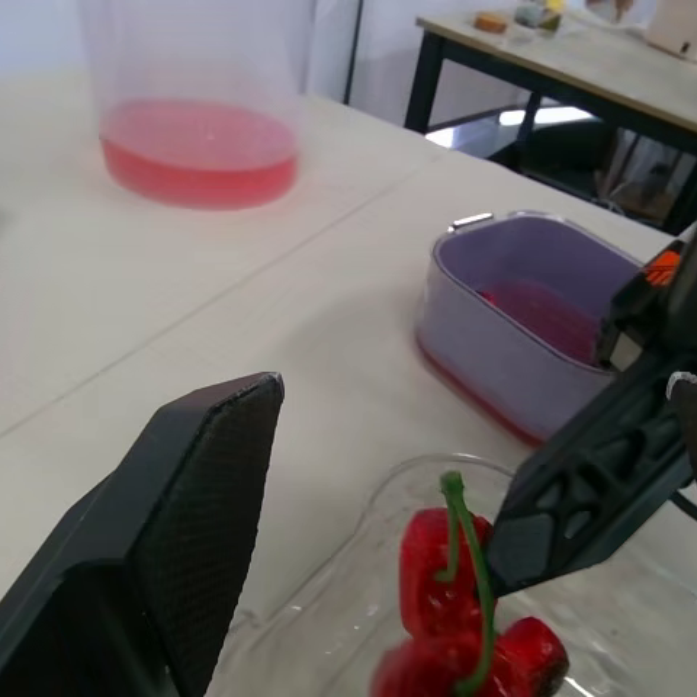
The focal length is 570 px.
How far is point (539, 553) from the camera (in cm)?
12.2
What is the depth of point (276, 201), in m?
0.499
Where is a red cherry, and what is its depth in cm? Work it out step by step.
Location: (439, 609)
Edges: (435, 508), (441, 633)
Apparent size = √((441 - 435)² + (633 - 508)²) = 125 px
True size ≈ 2.5 cm
Distance from the camera = focal length · true size / apparent size = 570 · 2.5 / 125 = 11.4 cm
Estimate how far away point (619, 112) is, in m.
1.142
